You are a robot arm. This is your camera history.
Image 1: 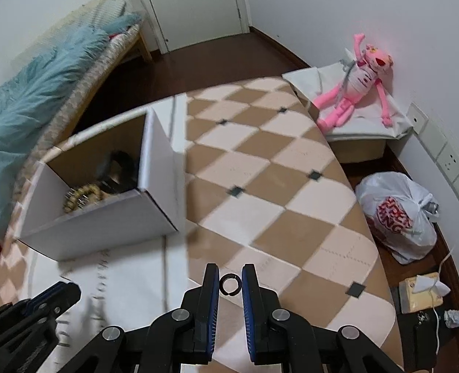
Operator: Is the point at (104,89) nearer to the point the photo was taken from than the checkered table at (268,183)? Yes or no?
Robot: No.
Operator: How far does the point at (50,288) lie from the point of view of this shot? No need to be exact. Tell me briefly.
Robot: Close to 141 millimeters.
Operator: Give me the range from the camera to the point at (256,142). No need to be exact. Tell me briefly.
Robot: It's 266 millimeters away.
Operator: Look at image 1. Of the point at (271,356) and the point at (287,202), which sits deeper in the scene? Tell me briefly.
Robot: The point at (287,202) is more distant.
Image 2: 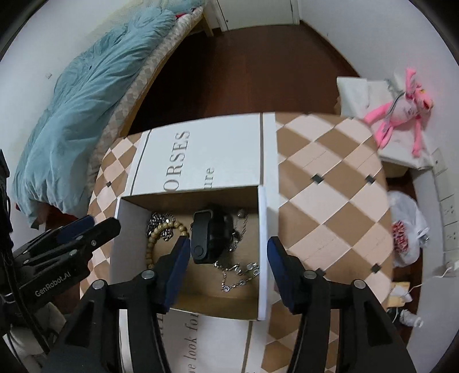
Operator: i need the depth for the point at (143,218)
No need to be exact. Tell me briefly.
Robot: That's 237 millimeters.
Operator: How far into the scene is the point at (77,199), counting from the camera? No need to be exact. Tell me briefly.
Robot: Approximately 315 millimeters.
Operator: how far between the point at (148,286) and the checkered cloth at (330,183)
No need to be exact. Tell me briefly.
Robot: They're about 225 millimeters apart.
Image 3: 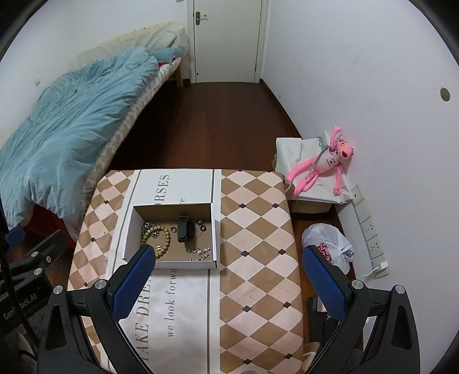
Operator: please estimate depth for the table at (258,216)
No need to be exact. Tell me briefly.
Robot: Looks like 418 millimeters.
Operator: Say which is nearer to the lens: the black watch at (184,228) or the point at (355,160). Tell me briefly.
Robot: The black watch at (184,228) is in front.
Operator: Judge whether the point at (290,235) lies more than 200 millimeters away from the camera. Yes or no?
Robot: Yes.
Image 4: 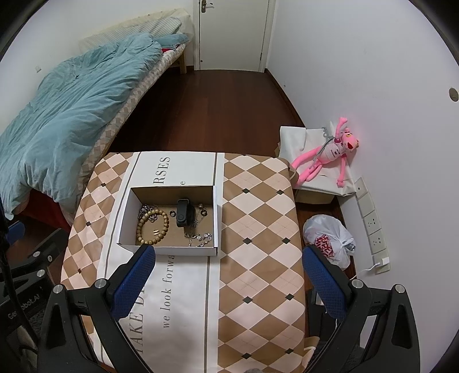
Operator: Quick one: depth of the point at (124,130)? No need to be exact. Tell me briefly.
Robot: Roughly 1181 millimeters from the viewpoint.
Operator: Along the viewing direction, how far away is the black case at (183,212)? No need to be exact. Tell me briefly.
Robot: Somewhere near 316 millimeters.
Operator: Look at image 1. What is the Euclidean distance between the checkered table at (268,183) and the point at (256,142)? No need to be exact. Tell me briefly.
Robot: Somewhere around 64 millimeters.
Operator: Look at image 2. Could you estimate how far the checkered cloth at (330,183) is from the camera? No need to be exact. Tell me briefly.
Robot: The camera is 204 millimeters from the checkered cloth at (330,183).
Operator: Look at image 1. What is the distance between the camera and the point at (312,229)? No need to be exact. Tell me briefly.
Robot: That's 188 millimeters.
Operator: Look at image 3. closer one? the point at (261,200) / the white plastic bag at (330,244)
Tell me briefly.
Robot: I'd say the point at (261,200).
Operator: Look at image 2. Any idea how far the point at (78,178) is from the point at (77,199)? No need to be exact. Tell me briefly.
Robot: ~51 millimeters
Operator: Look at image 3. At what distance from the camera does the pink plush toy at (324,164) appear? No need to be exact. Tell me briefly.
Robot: It's about 772 millimeters away.
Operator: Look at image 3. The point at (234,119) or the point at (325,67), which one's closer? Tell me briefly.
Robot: The point at (325,67) is closest.
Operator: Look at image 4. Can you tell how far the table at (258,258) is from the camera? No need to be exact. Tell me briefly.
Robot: Roughly 332 millimeters.
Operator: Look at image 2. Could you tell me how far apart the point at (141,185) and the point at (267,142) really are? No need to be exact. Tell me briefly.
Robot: About 222 millimeters.
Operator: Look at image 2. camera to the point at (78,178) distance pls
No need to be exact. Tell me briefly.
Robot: Depth: 317 millimeters.
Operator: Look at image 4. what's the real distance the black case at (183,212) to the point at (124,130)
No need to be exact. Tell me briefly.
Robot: Around 1269 millimeters, point to point.
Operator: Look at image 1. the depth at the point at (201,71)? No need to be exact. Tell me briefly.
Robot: Somewhere near 1473 millimeters.
